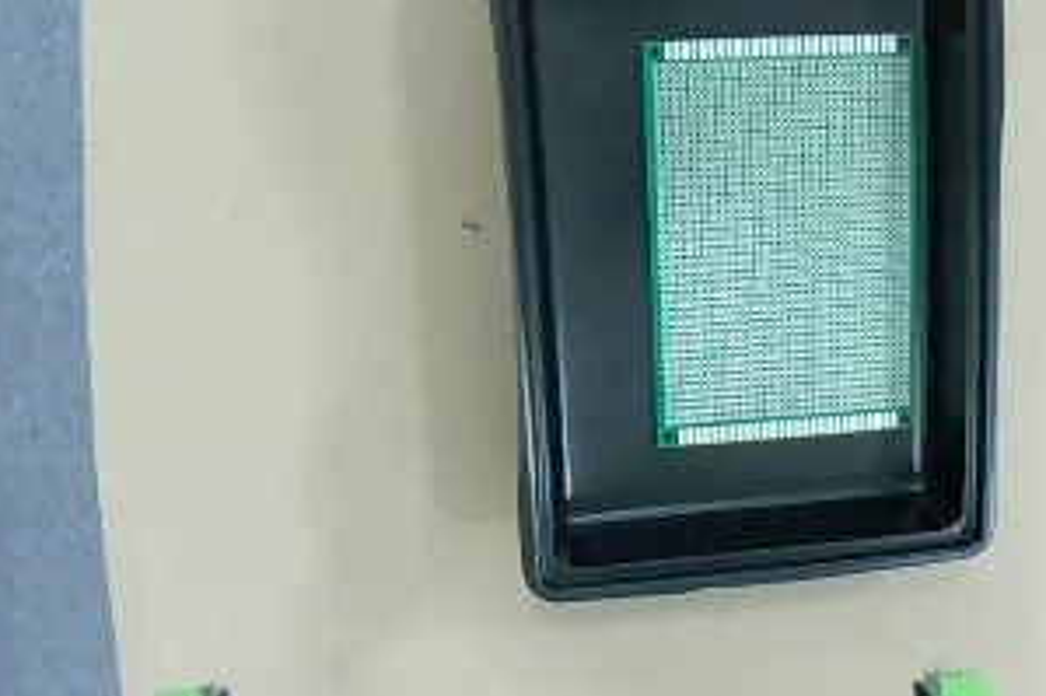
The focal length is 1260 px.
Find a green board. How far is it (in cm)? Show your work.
Pixel: (778, 138)
Edges: (778, 36), (793, 438)
Apparent size = √((793 − 778)² + (438 − 36)²) = 402 px
True size ≈ 11.9 cm
Depth = focal length × true size / apparent size = 1260 × 11.9 / 402 = 37.3 cm
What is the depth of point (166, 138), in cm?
34.1
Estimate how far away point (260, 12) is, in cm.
33.6
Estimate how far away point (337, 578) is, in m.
0.38
